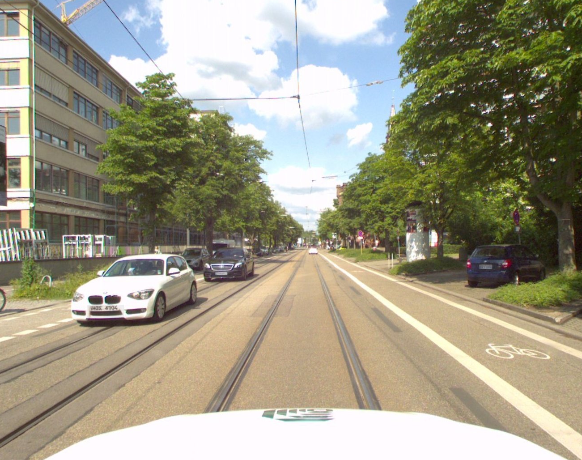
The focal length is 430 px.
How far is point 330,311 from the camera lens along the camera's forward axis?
997 centimetres

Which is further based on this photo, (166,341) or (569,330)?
(569,330)

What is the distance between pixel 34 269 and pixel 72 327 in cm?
800

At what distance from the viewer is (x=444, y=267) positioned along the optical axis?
25061 mm

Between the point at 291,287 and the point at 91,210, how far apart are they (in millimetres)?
34776

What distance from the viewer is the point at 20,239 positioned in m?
22.0

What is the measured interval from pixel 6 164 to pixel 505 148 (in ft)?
69.7

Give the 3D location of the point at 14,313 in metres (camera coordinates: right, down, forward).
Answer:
(-7.38, 2.21, 11.55)

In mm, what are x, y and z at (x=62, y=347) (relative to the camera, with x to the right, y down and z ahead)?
(-3628, 1842, 6840)

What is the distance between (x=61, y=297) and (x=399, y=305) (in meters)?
11.3

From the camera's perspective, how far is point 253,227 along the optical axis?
2700 inches

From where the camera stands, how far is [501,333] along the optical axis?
24.5 ft

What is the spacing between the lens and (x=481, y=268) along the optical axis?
14649 mm

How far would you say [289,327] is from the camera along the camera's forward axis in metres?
7.99

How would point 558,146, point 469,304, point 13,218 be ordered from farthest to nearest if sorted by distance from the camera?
point 13,218 > point 558,146 > point 469,304

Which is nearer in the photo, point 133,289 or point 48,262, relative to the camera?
point 133,289

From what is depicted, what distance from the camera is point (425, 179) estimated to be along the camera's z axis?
2297 cm

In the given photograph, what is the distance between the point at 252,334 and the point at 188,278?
4.21 meters

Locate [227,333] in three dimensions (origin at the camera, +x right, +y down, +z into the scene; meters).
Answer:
(-1.11, 1.79, 7.54)

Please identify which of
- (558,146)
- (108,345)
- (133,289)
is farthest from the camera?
(558,146)

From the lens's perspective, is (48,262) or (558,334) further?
(48,262)

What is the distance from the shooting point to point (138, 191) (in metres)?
23.0

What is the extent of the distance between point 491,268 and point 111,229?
46847 millimetres
